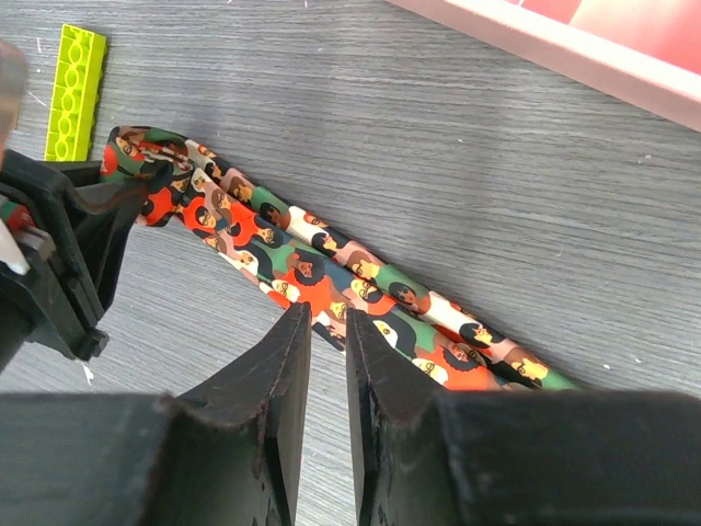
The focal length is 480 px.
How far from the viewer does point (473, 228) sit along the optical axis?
0.221 meters

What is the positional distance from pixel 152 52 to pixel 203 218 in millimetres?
114

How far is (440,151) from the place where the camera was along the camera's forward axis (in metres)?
0.223

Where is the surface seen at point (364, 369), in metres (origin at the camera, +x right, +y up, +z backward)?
(0.003, -0.021, -0.094)

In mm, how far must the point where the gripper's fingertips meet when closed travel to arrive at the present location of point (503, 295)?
104

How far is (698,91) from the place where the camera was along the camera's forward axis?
0.371 ft

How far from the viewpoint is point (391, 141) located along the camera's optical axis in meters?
0.233

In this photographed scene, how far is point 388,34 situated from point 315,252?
0.365ft

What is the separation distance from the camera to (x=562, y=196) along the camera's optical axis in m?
0.203

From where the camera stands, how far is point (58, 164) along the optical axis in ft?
0.772

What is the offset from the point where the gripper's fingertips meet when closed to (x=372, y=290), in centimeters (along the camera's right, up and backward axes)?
(1.9, 0.4, -8.3)

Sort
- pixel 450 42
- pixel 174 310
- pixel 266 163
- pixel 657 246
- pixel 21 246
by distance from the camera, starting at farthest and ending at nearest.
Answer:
pixel 174 310
pixel 266 163
pixel 450 42
pixel 657 246
pixel 21 246

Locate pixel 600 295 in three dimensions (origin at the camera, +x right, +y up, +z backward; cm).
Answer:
(10.5, -1.4, -20.2)

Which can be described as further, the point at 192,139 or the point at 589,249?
the point at 192,139

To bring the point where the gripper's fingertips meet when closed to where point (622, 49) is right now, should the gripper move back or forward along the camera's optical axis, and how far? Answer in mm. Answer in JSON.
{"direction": "back", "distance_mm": 30}

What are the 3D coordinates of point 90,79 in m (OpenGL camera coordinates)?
(-0.171, 0.120, -0.303)

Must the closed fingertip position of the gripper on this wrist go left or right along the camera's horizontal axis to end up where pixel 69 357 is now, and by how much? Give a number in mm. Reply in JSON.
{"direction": "left", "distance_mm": 114}

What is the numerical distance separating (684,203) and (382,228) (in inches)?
4.92

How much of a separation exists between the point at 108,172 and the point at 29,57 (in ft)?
0.609

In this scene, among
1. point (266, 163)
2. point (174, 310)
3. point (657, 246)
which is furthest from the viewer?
point (174, 310)

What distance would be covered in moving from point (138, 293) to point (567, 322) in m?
0.265

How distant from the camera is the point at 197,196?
27.1 cm

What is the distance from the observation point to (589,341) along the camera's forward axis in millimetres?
206

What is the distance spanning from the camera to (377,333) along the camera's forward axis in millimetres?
119

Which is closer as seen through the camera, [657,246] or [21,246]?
[21,246]

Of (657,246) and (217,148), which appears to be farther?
(217,148)

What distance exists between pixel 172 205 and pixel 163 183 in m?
0.017
